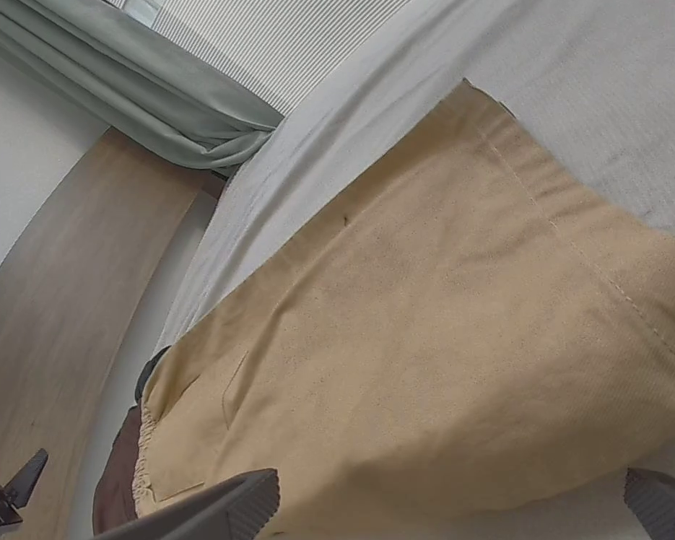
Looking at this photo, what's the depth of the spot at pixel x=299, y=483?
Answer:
Roughly 13.4 centimetres.
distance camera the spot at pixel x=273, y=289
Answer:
Roughly 31.8 centimetres.
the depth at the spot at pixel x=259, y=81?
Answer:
Roughly 124.4 centimetres.
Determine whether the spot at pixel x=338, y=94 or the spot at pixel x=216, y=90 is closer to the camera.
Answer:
The spot at pixel x=338, y=94.
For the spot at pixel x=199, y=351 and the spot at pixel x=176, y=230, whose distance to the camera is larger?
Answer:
The spot at pixel x=176, y=230.
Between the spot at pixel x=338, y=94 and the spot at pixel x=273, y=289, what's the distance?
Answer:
Roughly 54.5 centimetres.
